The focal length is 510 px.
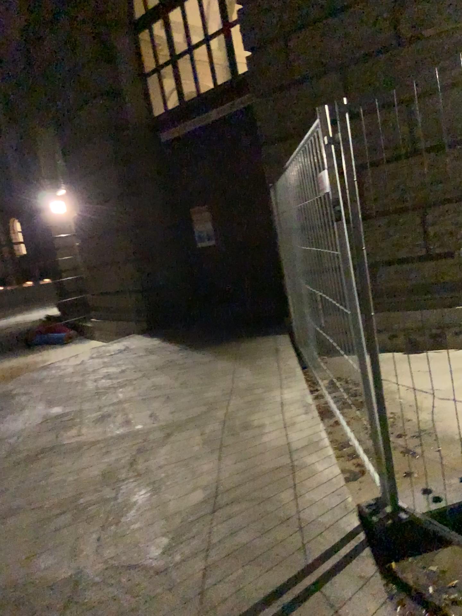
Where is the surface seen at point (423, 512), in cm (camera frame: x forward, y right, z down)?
(220, 83, 91)

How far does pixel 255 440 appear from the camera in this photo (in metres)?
3.39

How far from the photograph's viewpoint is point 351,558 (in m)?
2.16

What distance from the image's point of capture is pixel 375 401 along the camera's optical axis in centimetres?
231

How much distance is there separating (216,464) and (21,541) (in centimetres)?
114

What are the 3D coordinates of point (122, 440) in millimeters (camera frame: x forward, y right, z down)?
(3764, -786, 1020)

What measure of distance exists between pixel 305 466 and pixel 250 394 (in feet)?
4.43

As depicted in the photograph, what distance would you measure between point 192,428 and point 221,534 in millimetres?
1336

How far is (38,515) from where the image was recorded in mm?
2945

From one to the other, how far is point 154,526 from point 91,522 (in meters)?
0.39

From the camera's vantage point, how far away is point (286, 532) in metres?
2.39

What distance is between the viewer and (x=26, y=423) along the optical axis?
14.8 ft

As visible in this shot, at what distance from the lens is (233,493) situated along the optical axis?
279 cm

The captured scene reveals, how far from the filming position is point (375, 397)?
2.31 metres

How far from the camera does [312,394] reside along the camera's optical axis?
13.1 ft

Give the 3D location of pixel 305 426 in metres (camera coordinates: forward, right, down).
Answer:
(3.50, 0.52, 0.85)
